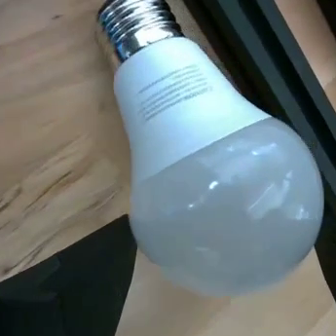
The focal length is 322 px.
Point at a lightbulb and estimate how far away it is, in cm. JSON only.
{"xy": [213, 175], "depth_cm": 8.2}
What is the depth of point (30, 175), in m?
0.12
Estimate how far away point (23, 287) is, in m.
0.06
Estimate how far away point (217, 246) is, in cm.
8.4
